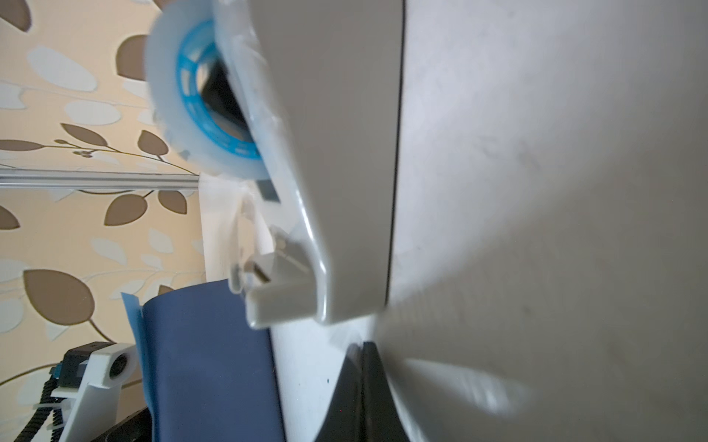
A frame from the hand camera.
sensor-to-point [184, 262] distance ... 69.5 cm
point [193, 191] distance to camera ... 75.0 cm
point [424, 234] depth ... 7.4 cm
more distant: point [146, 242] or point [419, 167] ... Point [146, 242]
